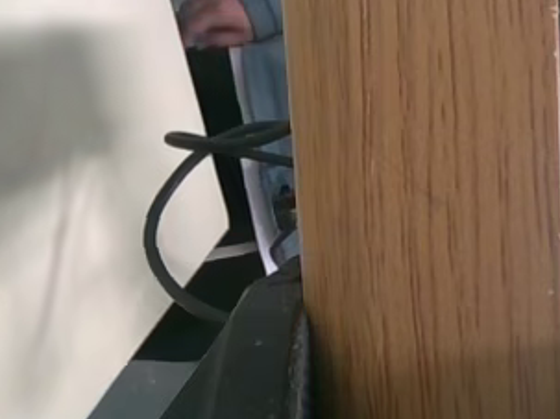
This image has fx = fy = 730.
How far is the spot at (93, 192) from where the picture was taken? 0.389 metres.
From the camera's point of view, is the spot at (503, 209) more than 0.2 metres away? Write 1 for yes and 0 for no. 0
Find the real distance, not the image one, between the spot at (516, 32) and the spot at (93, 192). 0.337 metres.
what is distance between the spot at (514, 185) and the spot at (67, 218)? 0.304 metres.
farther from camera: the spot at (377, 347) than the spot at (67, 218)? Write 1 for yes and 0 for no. 0
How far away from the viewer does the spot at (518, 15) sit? 0.073 metres.
